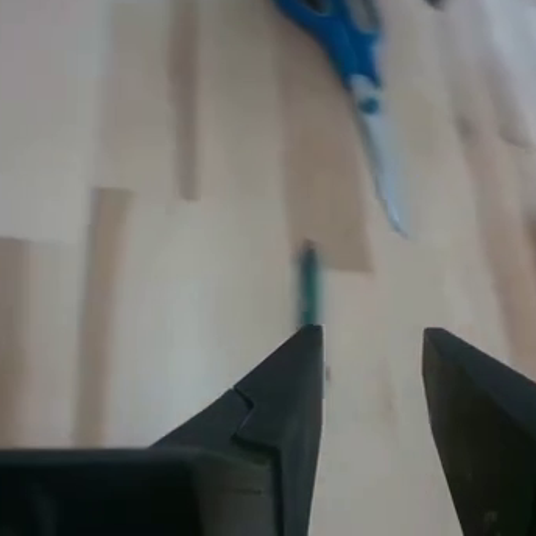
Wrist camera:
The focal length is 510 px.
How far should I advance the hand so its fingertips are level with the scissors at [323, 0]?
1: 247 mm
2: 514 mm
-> 1
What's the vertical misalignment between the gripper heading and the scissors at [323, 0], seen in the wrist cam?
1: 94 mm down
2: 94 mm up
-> 2
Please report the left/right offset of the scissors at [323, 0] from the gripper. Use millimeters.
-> 14 mm to the left
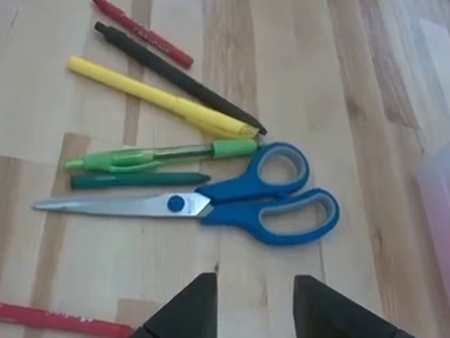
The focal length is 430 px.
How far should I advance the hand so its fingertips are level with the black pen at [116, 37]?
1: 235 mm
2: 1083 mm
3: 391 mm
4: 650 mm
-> 1
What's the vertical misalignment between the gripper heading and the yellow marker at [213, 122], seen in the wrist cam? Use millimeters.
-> 11 mm up
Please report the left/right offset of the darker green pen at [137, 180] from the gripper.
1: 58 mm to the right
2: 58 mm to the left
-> 2
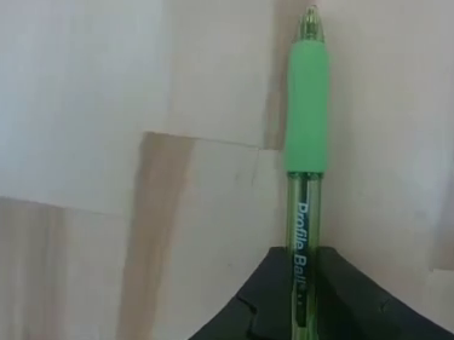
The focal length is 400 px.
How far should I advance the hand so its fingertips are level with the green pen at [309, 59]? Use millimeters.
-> 8 mm
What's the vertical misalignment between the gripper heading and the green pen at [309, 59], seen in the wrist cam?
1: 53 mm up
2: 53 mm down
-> 1
